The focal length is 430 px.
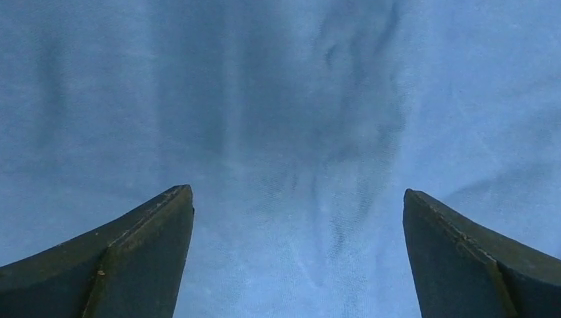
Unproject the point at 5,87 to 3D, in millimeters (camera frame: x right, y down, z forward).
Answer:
(-94, -25, 152)

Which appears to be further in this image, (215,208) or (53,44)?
(215,208)

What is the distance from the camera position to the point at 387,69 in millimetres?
159

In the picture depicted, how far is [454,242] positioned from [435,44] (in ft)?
0.283

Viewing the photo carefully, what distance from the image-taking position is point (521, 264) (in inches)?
3.13

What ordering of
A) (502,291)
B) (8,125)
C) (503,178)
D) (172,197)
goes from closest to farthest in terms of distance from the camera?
(502,291), (172,197), (8,125), (503,178)

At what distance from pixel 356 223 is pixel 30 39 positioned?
5.46 inches

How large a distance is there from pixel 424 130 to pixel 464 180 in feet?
0.101

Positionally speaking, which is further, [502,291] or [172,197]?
[172,197]

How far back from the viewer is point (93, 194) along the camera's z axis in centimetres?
16.9

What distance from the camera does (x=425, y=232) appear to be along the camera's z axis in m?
0.123

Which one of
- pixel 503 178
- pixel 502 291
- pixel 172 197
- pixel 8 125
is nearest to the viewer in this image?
pixel 502 291

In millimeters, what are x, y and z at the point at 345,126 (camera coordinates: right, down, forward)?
(25, -13, 166)

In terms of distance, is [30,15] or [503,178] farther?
[503,178]

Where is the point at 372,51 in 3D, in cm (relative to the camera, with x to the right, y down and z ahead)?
(3.4, -4.0, 15.6)

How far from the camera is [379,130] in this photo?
168mm

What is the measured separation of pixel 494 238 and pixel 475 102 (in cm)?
8.5

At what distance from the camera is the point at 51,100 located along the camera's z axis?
15.5 cm

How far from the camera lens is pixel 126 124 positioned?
16.0cm

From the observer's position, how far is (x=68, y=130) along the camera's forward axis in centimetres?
15.9

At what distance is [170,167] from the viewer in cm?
16.8

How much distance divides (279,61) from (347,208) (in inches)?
2.65

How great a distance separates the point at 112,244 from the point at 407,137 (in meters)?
0.117
